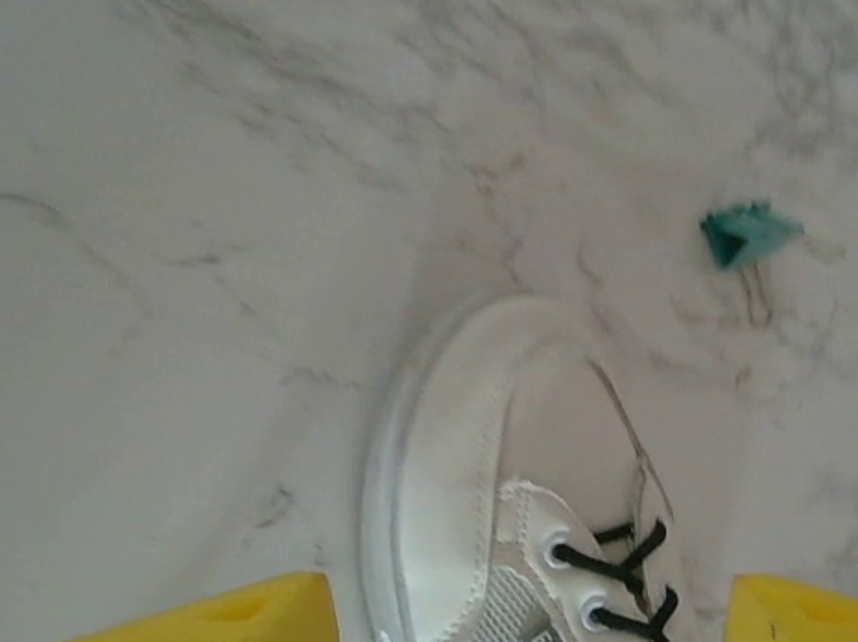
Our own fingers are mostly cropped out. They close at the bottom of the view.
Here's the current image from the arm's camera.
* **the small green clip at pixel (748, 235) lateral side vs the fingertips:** right
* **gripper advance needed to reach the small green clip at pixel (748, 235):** 25.4 cm
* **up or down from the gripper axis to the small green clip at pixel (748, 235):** down
